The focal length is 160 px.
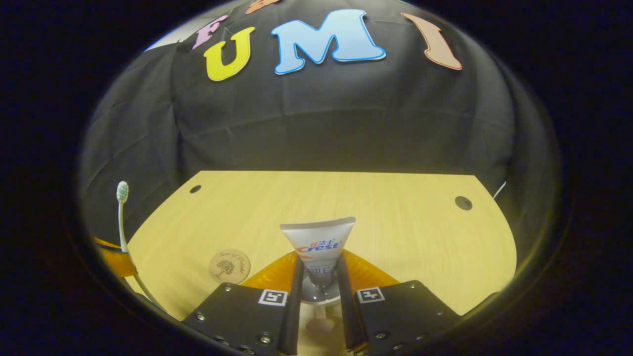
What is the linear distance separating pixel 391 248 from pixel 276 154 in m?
0.475

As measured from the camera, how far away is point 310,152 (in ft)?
1.622

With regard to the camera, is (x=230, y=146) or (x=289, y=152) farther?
(x=230, y=146)

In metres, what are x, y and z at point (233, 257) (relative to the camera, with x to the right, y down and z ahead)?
(-0.153, 0.154, 0.229)

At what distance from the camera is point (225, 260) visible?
0.731ft

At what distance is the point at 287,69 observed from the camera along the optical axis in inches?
14.46

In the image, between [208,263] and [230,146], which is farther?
[230,146]

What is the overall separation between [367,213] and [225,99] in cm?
67.8

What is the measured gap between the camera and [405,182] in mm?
363

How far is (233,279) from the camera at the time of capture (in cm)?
18.9

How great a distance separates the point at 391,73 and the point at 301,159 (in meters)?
0.410

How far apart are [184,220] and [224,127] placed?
44.7cm

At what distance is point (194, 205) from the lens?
0.371 meters

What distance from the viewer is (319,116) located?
1.391 ft

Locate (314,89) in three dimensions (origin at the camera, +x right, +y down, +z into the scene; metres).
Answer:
(-0.008, -0.300, 0.383)

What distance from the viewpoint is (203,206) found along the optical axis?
36.4 centimetres

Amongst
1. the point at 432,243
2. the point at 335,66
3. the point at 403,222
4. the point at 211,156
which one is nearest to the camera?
the point at 432,243

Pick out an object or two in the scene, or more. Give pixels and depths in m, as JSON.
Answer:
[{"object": "soft toothpaste", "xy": [319, 243], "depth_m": 0.099}]
